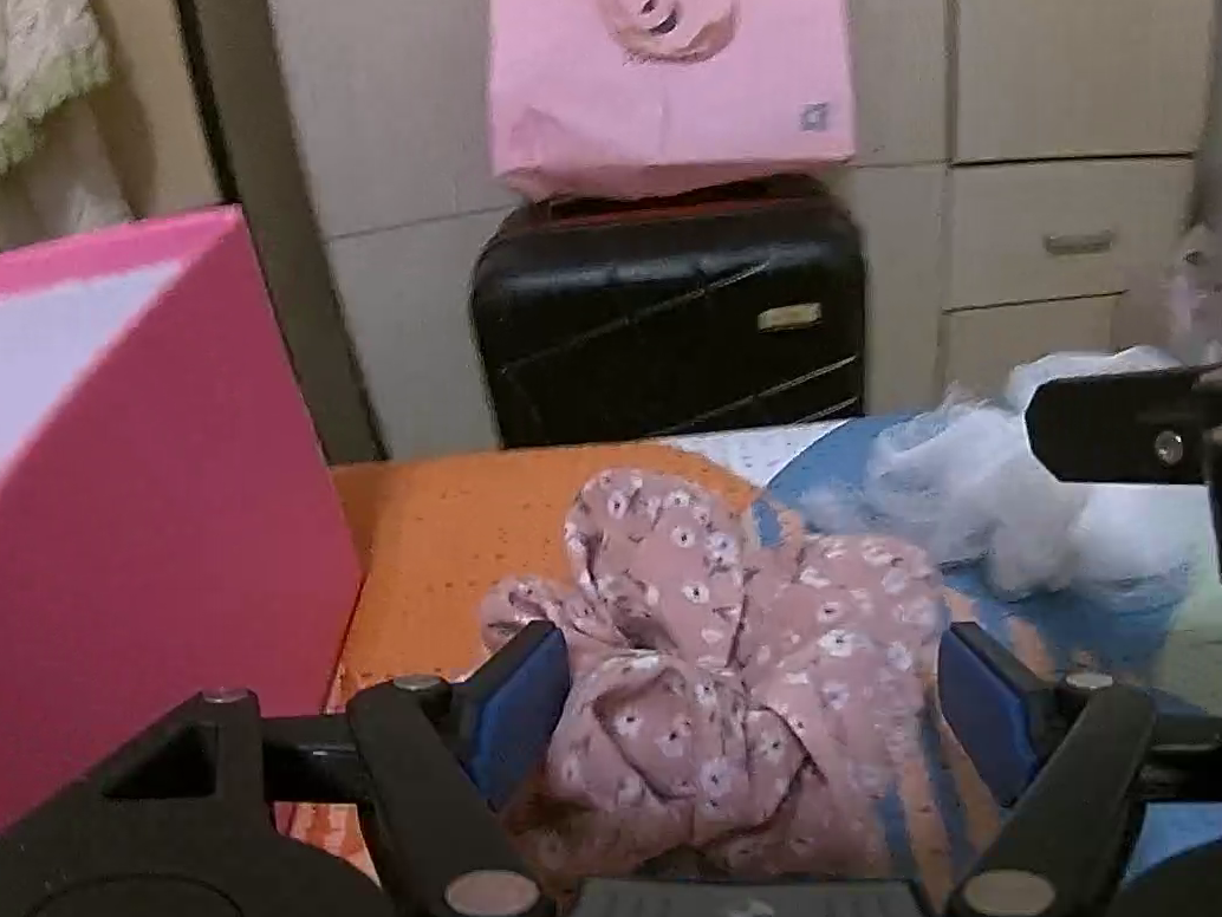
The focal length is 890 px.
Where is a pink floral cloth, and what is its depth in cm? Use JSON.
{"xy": [743, 703], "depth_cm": 15.2}
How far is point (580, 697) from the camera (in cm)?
13.7
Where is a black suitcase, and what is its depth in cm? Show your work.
Location: (717, 309)
Endpoints: (476, 334), (864, 290)
Size in the image = sqrt((864 - 476)**2 + (334 - 290)**2) = 390 px
Actual size ~ 34.2 cm
Distance from the camera = focal length * actual size / size in the image = 890 * 34.2 / 390 = 78.0 cm
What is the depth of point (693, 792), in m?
0.14
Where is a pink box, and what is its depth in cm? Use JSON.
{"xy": [67, 511], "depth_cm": 10.9}
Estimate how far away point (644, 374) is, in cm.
76.8
